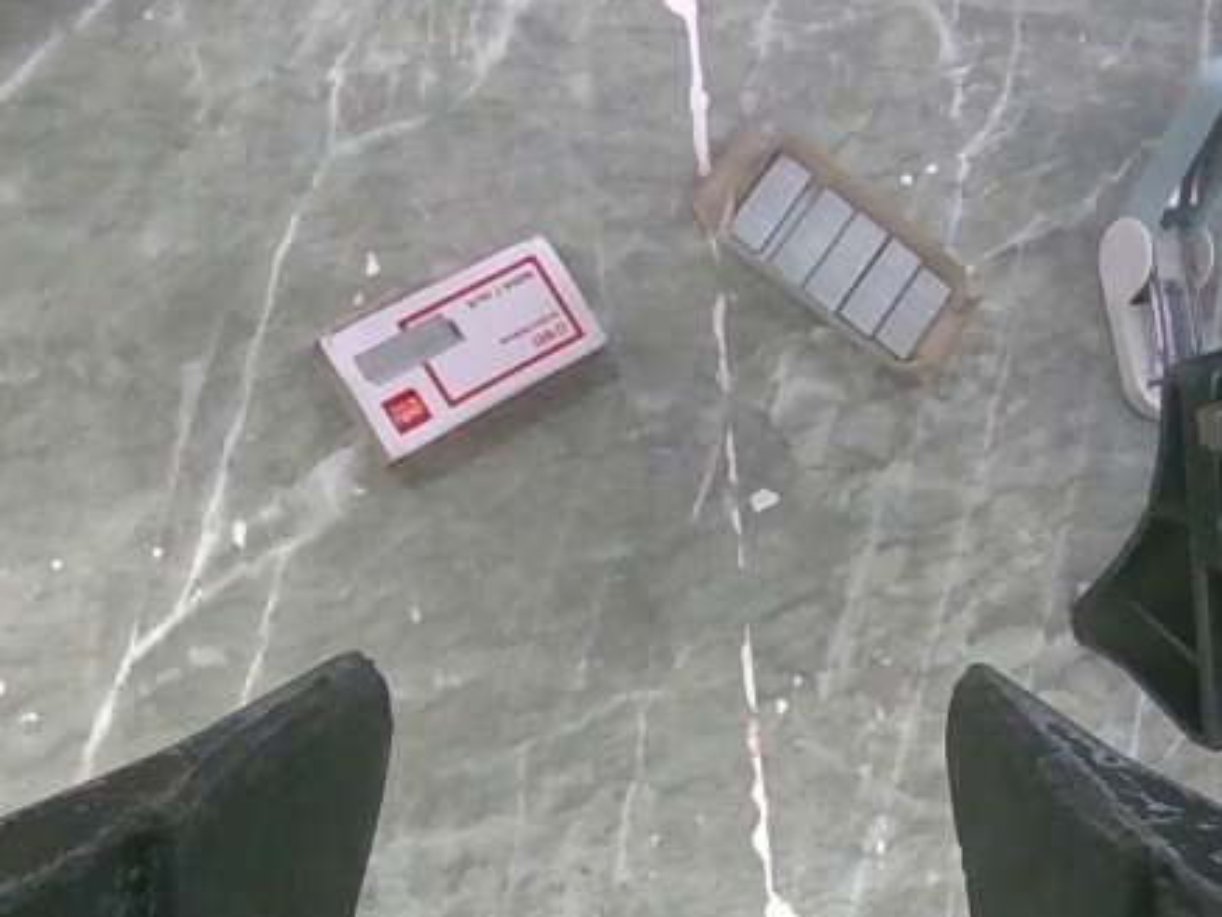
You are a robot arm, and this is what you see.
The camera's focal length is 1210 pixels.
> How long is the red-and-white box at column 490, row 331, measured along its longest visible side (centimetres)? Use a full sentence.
The estimate for the length of the red-and-white box at column 490, row 331 is 6.8 cm.
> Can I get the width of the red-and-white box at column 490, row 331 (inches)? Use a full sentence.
The red-and-white box at column 490, row 331 has a width of 1.4 in.
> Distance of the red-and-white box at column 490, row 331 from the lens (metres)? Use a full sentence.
The depth of the red-and-white box at column 490, row 331 is 0.325 m.
